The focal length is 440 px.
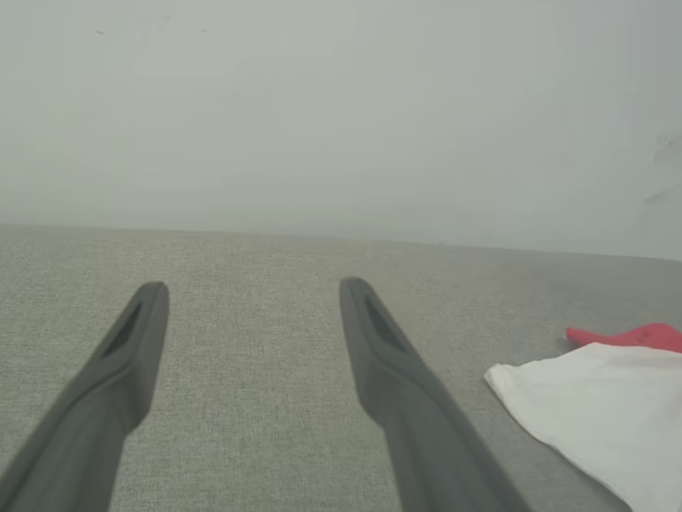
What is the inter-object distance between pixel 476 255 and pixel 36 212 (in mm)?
556

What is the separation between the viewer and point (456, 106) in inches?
23.87

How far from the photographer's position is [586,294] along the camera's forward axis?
1.461 ft

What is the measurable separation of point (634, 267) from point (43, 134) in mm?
726

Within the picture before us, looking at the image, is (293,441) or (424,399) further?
(293,441)

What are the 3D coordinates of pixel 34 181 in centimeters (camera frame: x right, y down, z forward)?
(-39.8, -9.9, 50.7)

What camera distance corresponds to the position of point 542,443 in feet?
0.88

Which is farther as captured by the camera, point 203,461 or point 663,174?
point 663,174

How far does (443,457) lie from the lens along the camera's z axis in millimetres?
66

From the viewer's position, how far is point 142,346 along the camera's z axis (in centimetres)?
7.8

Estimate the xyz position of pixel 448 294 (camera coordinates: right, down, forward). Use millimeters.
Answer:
(91, 33, 391)

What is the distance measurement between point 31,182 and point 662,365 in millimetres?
666

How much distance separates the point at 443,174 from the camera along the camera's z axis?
653 mm

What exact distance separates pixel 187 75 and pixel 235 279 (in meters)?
0.29

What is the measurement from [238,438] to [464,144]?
536 mm

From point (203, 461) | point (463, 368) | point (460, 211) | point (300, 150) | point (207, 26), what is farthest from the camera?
point (460, 211)

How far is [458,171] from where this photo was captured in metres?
0.66

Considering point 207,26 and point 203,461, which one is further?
point 207,26

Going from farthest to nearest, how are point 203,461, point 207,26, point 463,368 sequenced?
1. point 207,26
2. point 463,368
3. point 203,461

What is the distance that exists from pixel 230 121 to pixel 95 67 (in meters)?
0.17

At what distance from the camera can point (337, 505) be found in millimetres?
206

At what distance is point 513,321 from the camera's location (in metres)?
0.37

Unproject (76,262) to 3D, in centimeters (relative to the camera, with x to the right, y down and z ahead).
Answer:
(-22.0, 0.5, 33.2)
